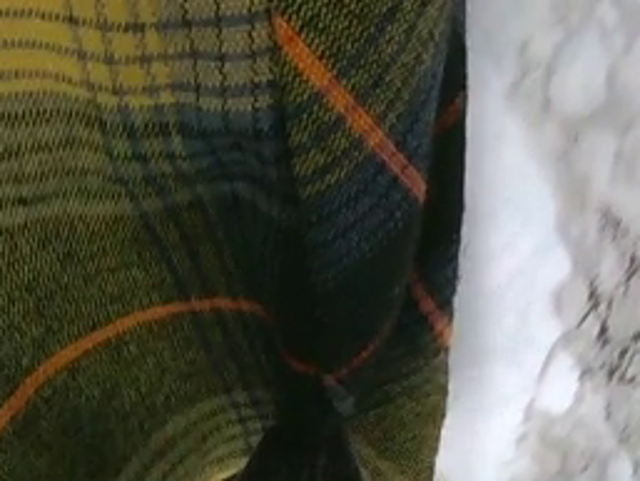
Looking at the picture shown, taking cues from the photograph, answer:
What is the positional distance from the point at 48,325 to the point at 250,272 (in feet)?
0.09

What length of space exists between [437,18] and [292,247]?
0.113ft

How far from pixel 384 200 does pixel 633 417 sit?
7.1 cm

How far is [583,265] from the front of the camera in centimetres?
14.4

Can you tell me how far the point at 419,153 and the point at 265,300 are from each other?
0.03 m

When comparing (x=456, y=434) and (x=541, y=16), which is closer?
(x=541, y=16)

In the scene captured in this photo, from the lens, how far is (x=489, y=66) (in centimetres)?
12.4

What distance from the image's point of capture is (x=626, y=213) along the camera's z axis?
0.458 feet

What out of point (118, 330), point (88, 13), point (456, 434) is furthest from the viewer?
point (456, 434)

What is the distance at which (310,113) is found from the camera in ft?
0.38

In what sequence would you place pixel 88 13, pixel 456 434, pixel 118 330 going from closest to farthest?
pixel 88 13 → pixel 118 330 → pixel 456 434

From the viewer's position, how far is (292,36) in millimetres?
112

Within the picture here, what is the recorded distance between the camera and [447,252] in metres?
0.14

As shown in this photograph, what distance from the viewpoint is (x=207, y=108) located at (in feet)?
0.39

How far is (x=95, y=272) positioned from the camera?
0.13m

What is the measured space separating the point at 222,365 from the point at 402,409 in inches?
1.11

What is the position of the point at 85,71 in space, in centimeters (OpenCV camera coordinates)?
(-2.7, -2.0, 11.7)

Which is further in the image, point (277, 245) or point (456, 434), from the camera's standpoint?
point (456, 434)

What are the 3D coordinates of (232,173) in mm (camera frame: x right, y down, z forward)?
(-11, -8, 124)

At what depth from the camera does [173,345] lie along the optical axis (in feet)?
0.45

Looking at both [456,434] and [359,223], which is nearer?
[359,223]

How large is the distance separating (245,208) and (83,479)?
50 mm

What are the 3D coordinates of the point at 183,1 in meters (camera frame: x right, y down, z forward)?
(-0.015, -0.027, 0.112)
